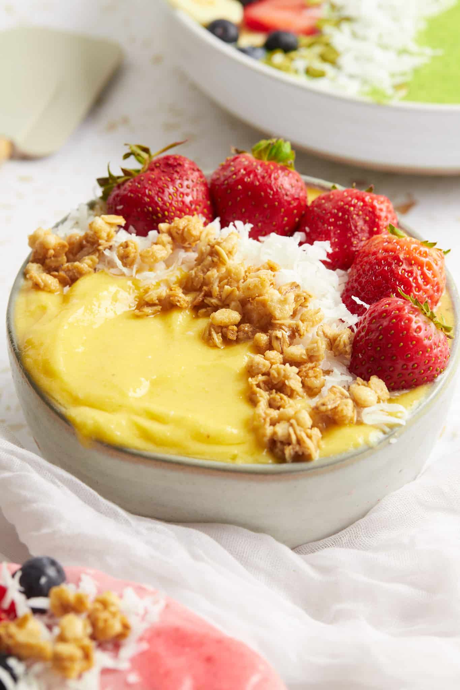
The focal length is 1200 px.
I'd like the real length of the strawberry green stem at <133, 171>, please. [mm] 35
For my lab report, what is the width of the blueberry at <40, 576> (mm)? 13
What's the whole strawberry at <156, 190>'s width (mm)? 37
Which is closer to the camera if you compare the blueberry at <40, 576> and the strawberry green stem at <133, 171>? blueberry
